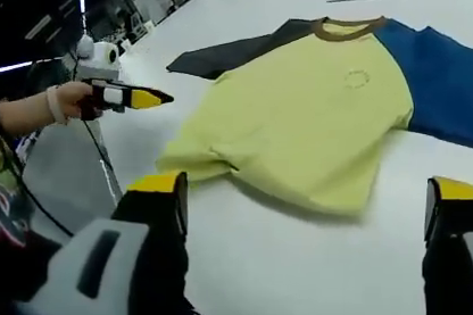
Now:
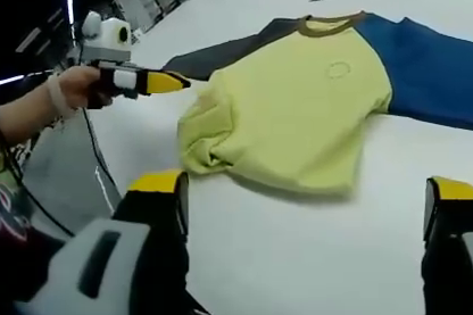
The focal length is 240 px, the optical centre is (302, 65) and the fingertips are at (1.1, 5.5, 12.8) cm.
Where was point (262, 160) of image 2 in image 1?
[272, 170]
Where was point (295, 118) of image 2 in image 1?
[308, 129]
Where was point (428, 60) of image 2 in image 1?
[450, 74]
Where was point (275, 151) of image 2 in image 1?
[287, 164]
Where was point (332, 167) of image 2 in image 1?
[346, 185]
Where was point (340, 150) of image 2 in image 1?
[356, 167]
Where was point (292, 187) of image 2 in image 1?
[303, 202]
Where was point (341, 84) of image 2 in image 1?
[359, 95]
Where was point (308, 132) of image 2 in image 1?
[323, 146]
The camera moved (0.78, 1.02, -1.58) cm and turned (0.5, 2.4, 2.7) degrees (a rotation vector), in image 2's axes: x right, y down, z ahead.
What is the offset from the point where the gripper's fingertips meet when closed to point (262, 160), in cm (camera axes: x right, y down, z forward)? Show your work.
Match in image 1: (272, 170)
Lens distortion: too large to triangulate
Estimated depth ~ 20.3 cm
Right of the camera ~ -3.7 cm
Down from the camera ~ 8.6 cm
Offset = (right, down, depth) - fingertips = (-3.7, 8.6, 20.3) - (1.1, 5.5, 12.8) = (-4.8, 3.1, 7.5) cm
Would the fingertips close on that exact spot? no
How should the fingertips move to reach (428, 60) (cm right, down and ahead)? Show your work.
Match in image 1: (450, 74)
Lens distortion: too large to triangulate
Estimated depth ~ 25.6 cm
Right of the camera ~ 14.8 cm
Down from the camera ~ -0.5 cm
Offset = (right, down, depth) - fingertips = (14.8, -0.5, 25.6) - (1.1, 5.5, 12.8) = (13.7, -6.0, 12.8) cm
Would the fingertips close on that exact spot? no
